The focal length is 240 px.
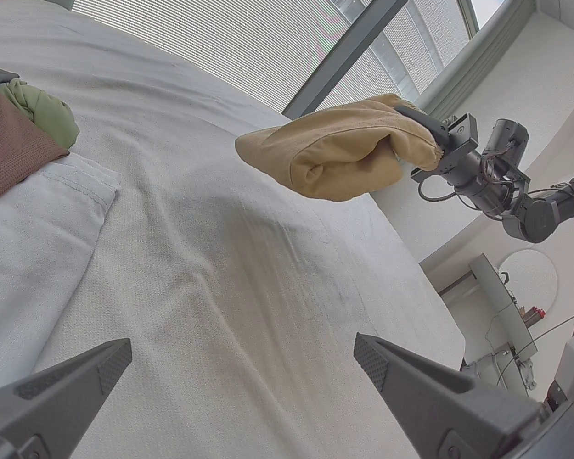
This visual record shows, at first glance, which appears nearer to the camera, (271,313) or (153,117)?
(271,313)

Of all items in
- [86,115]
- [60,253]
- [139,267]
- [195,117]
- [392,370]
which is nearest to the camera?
[392,370]

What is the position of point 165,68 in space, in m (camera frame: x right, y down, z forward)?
(-0.359, -0.509, 0.584)

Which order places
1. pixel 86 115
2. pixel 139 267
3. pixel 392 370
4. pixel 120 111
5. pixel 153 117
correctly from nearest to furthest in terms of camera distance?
pixel 392 370, pixel 139 267, pixel 86 115, pixel 120 111, pixel 153 117

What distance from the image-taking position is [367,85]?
4.666 ft

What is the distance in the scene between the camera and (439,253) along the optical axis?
191.8 centimetres

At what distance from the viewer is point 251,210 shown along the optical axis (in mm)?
393

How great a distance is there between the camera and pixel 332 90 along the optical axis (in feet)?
4.473

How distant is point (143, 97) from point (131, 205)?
0.981 ft

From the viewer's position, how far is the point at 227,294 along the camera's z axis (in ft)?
0.833

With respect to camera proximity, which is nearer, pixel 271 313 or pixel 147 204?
pixel 147 204

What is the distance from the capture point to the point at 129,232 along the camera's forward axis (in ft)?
0.682

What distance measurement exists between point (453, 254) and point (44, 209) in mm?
2766

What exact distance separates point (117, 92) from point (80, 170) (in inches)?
10.96

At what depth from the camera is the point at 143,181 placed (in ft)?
0.854

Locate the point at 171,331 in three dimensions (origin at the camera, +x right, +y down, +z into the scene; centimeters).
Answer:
(-9.8, 9.1, 18.2)

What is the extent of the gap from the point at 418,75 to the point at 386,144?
6.109 feet

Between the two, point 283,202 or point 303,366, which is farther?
point 283,202

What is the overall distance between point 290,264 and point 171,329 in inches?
8.79

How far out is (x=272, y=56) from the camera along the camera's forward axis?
114.5 centimetres

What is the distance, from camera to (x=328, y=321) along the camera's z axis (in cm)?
34.9

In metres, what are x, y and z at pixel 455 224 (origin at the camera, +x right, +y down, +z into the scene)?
(1.334, -0.033, 1.720)

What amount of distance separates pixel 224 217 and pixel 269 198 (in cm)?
14.6
